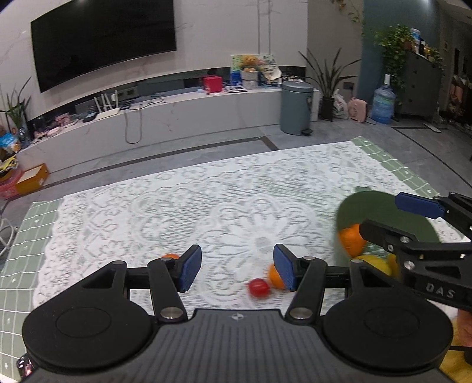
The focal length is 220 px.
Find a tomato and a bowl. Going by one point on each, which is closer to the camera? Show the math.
Tomato: pixel (259, 288), depth ~ 27.3 cm
Bowl: pixel (383, 206), depth ~ 32.8 cm
Comparison: 27.3 < 32.8
Closer: tomato
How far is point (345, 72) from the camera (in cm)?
185.0
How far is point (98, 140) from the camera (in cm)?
141.8
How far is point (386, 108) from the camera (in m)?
1.883
